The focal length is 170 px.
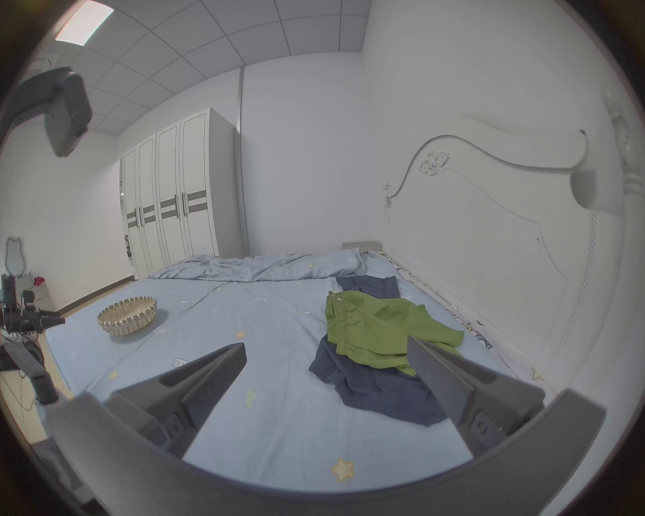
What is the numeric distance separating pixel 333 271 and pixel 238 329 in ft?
1.858

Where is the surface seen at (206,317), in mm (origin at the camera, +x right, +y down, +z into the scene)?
(-444, 227, 576)

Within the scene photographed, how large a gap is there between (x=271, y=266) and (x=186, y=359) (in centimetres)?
69.3

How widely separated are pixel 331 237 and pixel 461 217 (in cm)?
150.3

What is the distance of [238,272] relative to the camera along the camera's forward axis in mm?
982

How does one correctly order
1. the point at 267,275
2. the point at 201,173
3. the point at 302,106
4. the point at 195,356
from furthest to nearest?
the point at 302,106, the point at 201,173, the point at 267,275, the point at 195,356

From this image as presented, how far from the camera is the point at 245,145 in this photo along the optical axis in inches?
67.08

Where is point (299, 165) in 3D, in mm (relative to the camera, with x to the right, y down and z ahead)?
(-242, -1013, 1751)

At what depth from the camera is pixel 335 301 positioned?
1.589 ft

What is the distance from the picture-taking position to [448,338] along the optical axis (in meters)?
0.359

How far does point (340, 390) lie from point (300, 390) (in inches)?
3.37

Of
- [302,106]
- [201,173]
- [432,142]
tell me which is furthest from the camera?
[302,106]

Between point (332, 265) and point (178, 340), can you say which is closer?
point (178, 340)

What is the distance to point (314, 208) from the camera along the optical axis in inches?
73.39

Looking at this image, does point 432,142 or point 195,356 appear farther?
point 432,142

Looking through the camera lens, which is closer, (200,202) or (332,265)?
(332,265)

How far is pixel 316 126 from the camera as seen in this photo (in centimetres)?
161.9

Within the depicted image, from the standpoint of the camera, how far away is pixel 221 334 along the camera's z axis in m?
0.487

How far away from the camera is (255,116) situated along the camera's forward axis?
1604 mm

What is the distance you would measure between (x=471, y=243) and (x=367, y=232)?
148.2 cm

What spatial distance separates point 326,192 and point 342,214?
0.970ft

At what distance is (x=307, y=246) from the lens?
197.5 centimetres

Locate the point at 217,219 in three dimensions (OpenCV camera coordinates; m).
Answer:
(-1.000, -0.376, 1.503)
